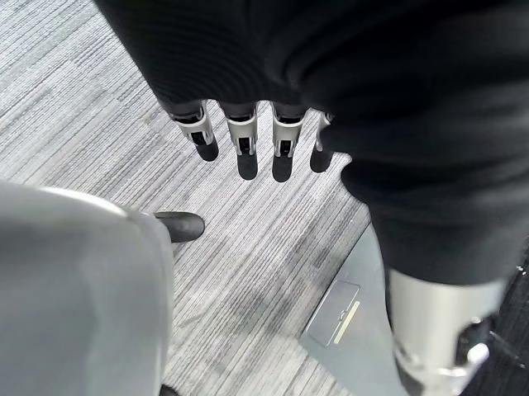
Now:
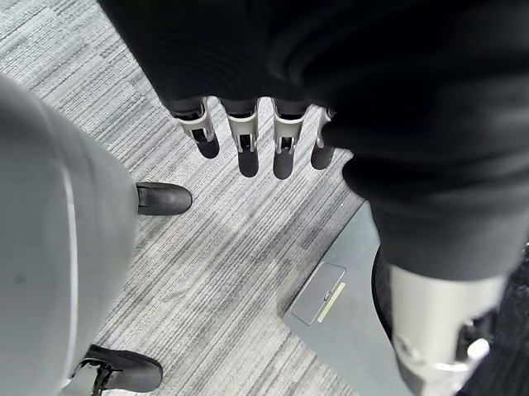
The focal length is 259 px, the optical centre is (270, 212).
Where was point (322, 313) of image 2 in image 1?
[338, 333]
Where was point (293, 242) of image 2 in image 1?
[304, 261]
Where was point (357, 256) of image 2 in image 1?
[370, 273]
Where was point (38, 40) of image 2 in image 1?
[61, 90]
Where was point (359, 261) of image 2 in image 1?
[372, 277]
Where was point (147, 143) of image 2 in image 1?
[162, 176]
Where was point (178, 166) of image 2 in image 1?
[191, 194]
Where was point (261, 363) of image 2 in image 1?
[280, 388]
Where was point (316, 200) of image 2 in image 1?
[325, 219]
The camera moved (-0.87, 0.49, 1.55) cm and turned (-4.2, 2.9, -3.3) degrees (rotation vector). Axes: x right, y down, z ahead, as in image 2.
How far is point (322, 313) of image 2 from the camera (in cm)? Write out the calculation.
Match in image 1: (338, 333)
Lens distortion: small
Corrected for the turn = (338, 333) rotated by (4.2, -2.9, 3.3) degrees = (316, 313)
Disparity in x = 316 - 322 = -6 px, too small to triangulate
Estimated depth: about 48.7 cm
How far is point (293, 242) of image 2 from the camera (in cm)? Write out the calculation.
Match in image 1: (304, 261)
Lens distortion: small
Corrected for the turn = (304, 261) rotated by (4.2, -2.9, 3.3) degrees = (288, 243)
Disparity in x = 288 - 293 = -5 px, too small to triangulate
Estimated depth: about 60.2 cm
